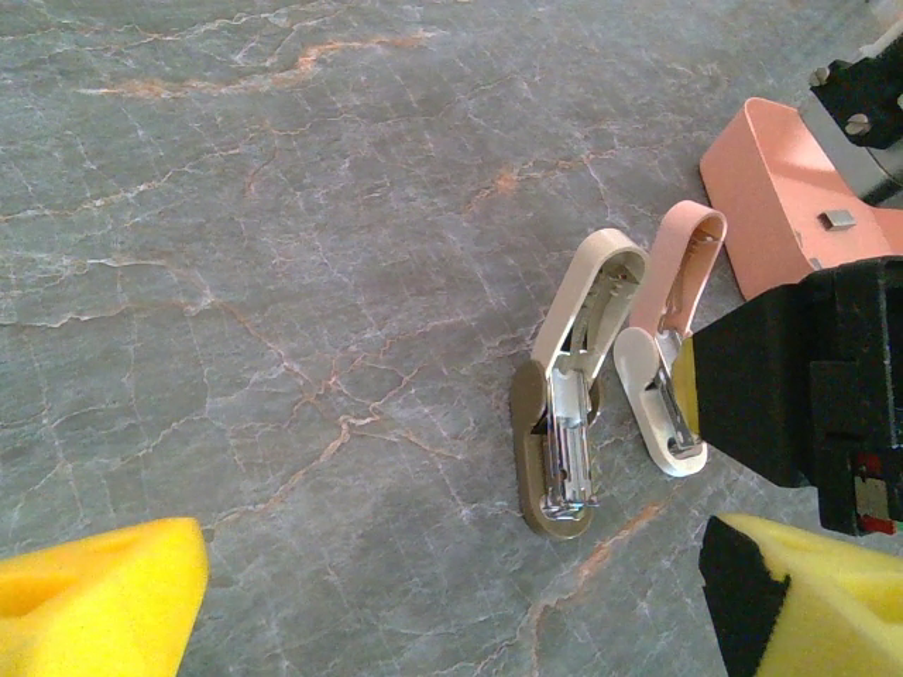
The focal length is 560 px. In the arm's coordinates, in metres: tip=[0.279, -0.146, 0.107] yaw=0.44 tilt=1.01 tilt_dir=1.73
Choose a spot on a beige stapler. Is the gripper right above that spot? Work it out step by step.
Beige stapler: pixel (572, 425)
Going straight down, the gripper lands at: (332, 588)
Error right in the picture ≈ 0.080 m
Error up in the picture ≈ 0.057 m
Picture right, in the arm's axes = (cos(yaw), sin(yaw)) = (cos(0.44), sin(0.44)) = (0.905, 0.426)
Picture up, in the arm's axes = (-sin(yaw), cos(yaw)) = (-0.426, 0.905)
Move = error right × picture right + error up × picture up = 0.080 × (0.905, 0.426) + 0.057 × (-0.426, 0.905) = (0.048, 0.086) m
Goal = tip + move = (0.279, -0.146) + (0.048, 0.086) = (0.327, -0.060) m
Length of the move = √(0.048² + 0.086²) = 0.098 m
Lined up (within 0.02 m)? 0.098 ≥ 0.02, so no
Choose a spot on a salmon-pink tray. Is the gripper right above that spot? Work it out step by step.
Salmon-pink tray: pixel (769, 185)
Going straight down, the gripper lands at: (332, 588)
Error right in the picture ≈ 0.201 m
Error up in the picture ≈ 0.196 m
Picture right, in the arm's axes = (cos(yaw), sin(yaw)) = (cos(0.44), sin(0.44)) = (0.905, 0.426)
Picture up, in the arm's axes = (-sin(yaw), cos(yaw)) = (-0.426, 0.905)
Move = error right × picture right + error up × picture up = 0.201 × (0.905, 0.426) + 0.196 × (-0.426, 0.905) = (0.098, 0.263) m
Goal = tip + move = (0.279, -0.146) + (0.098, 0.263) = (0.377, 0.117) m
Length of the move = √(0.098² + 0.263²) = 0.281 m
Lined up (within 0.02 m)? 0.281 ≥ 0.02, so no
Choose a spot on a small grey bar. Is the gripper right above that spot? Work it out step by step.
Small grey bar: pixel (840, 217)
Going straight down, the gripper lands at: (332, 588)
Error right in the picture ≈ 0.320 m
Error up in the picture ≈ 0.238 m
Picture right, in the arm's axes = (cos(yaw), sin(yaw)) = (cos(0.44), sin(0.44)) = (0.905, 0.426)
Picture up, in the arm's axes = (-sin(yaw), cos(yaw)) = (-0.426, 0.905)
Move = error right × picture right + error up × picture up = 0.320 × (0.905, 0.426) + 0.238 × (-0.426, 0.905) = (0.188, 0.352) m
Goal = tip + move = (0.279, -0.146) + (0.188, 0.352) = (0.467, 0.206) m
Length of the move = √(0.188² + 0.352²) = 0.399 m
Lined up (within 0.02 m)? 0.399 ≥ 0.02, so no
